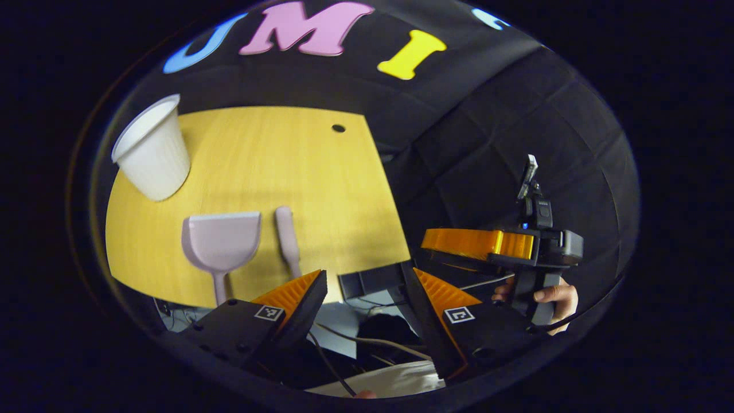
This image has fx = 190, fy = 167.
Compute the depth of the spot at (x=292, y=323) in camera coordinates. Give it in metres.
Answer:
0.068m.
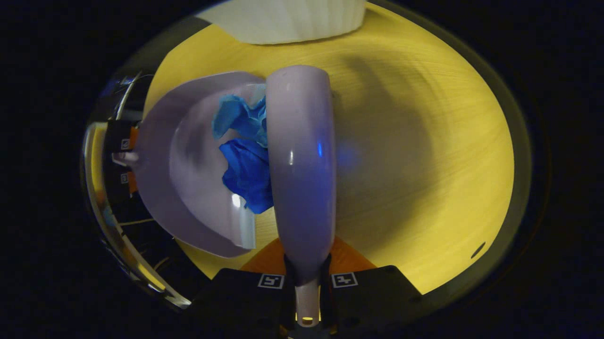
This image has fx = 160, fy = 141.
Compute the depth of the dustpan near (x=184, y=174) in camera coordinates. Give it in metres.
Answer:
0.189m.
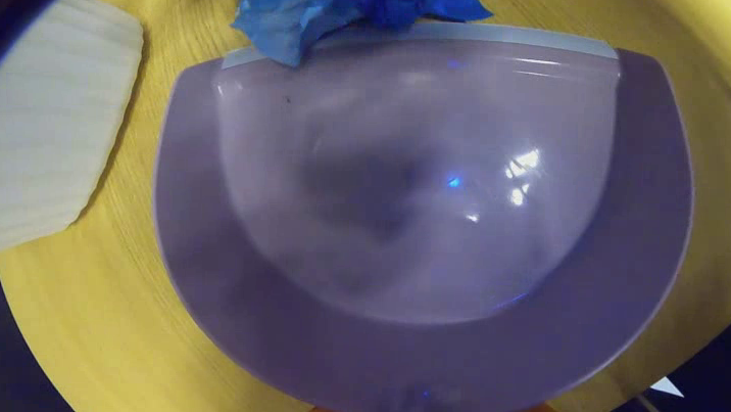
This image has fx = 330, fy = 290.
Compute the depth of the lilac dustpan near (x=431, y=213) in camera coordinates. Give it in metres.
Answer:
0.155m.
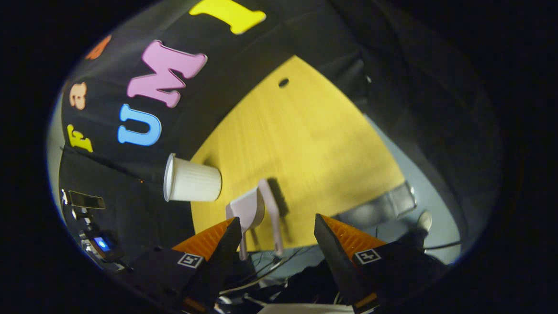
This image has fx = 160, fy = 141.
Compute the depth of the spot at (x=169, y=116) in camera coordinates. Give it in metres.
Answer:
0.678m.
